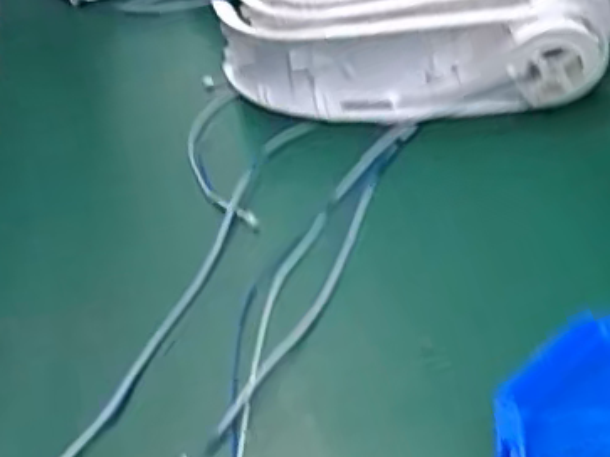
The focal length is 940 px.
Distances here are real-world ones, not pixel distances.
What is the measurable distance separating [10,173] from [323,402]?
462 mm

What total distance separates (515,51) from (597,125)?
54 millimetres

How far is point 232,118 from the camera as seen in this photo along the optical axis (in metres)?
0.50

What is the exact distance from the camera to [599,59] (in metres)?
0.45

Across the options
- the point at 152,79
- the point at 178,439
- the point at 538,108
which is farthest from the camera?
the point at 152,79

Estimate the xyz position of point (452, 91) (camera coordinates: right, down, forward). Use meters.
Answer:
(0.074, -0.069, 0.466)

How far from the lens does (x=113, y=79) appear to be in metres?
0.66

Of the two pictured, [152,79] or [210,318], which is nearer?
[210,318]

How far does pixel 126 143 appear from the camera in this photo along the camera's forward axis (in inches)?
28.14

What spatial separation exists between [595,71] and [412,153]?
0.321 ft

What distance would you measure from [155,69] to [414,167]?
264mm

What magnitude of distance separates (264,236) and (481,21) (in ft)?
0.49

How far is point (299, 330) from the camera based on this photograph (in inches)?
14.70

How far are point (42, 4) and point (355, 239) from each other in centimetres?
32.8

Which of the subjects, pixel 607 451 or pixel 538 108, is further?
pixel 538 108

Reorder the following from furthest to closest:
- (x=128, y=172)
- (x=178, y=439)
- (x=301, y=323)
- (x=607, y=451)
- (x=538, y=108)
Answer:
1. (x=128, y=172)
2. (x=538, y=108)
3. (x=301, y=323)
4. (x=178, y=439)
5. (x=607, y=451)

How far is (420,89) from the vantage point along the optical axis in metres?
0.47

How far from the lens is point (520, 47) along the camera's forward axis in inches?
17.50

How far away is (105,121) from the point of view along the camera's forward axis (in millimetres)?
694

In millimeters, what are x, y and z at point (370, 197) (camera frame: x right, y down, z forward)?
(30, -15, 430)

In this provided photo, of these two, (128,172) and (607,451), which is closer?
(607,451)

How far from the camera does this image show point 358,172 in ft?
1.44

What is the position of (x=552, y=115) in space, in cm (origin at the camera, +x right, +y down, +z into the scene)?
(12.2, -5.6, 46.3)
